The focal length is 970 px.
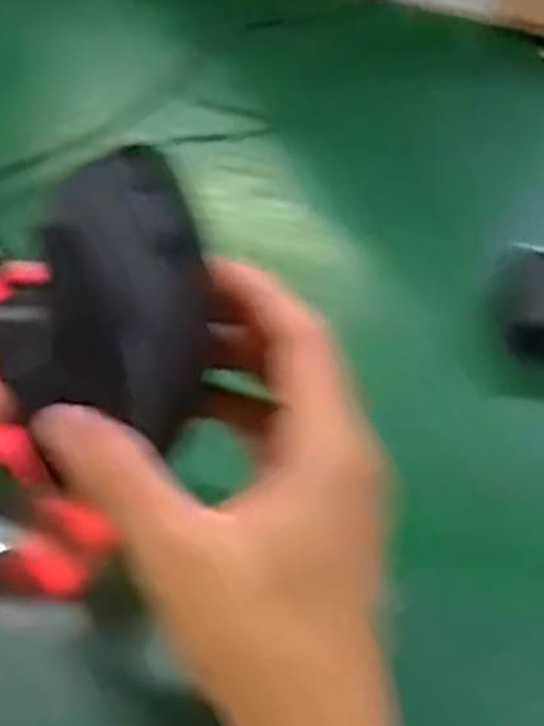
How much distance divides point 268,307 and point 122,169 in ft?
0.208

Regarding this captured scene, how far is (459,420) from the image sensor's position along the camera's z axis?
526 mm

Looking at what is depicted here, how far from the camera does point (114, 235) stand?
277 millimetres

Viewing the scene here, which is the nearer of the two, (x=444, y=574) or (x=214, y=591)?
(x=214, y=591)

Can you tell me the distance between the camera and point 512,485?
525 mm

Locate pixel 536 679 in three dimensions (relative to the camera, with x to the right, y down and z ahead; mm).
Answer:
(136, 163, 515)

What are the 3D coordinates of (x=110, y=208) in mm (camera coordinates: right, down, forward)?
(-47, -45, 277)

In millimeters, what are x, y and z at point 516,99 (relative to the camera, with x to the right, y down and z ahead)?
(160, -173, 641)

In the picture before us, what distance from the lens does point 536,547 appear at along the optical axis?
523mm

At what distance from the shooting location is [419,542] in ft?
1.746

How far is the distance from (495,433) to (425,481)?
4.5cm

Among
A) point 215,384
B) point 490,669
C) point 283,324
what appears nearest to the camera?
point 283,324

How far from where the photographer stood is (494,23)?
62.0 centimetres

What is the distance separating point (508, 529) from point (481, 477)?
0.030 meters

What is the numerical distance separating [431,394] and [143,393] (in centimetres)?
26.5

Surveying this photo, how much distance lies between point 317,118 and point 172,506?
43.7 centimetres

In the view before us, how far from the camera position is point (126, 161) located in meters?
0.284

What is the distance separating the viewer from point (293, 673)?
27.9 cm

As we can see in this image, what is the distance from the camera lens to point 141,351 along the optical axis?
0.286m

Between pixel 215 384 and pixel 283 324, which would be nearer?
pixel 283 324

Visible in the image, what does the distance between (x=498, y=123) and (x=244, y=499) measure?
439 mm

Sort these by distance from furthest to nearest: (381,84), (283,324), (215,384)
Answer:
1. (381,84)
2. (215,384)
3. (283,324)

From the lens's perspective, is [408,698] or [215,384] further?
[408,698]
